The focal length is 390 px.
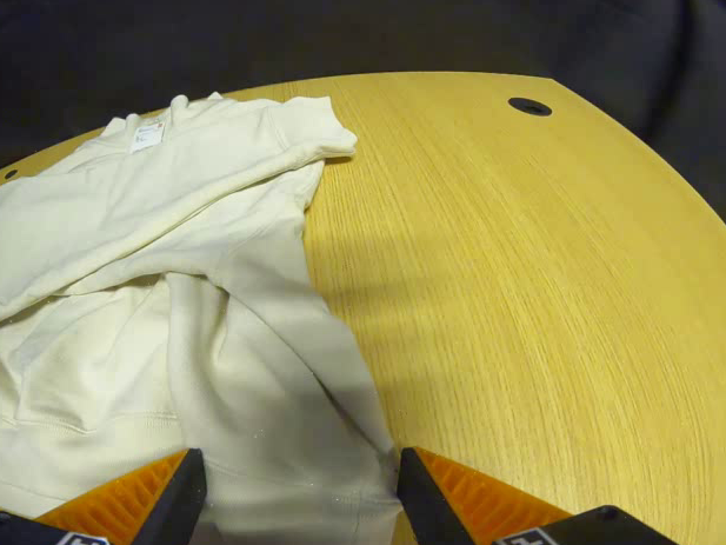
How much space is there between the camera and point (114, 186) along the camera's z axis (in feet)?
0.973

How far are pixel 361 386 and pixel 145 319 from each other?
137 mm

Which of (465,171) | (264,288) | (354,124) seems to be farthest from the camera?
(354,124)

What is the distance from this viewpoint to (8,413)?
0.137 m

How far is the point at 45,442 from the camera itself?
0.430ft

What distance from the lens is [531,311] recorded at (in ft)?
0.700

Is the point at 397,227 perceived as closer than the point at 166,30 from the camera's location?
Yes

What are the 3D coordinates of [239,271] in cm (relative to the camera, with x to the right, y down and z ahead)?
(-7.0, -0.1, 20.8)

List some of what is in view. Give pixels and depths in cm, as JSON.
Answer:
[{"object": "round-edged table", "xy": [566, 311], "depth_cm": 21.2}, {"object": "sweatshirt", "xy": [120, 334], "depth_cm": 19.3}]

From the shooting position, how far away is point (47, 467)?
121mm

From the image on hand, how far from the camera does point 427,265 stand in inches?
9.42

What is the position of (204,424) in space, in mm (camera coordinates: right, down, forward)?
(-70, 78, 147)

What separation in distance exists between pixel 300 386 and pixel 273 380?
0.54 inches

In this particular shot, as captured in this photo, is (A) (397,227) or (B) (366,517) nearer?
(B) (366,517)

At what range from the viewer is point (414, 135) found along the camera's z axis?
34.7cm

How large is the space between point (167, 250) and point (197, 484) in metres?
0.168

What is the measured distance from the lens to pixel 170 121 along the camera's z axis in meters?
0.389

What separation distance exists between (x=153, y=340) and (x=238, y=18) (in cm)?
42.1
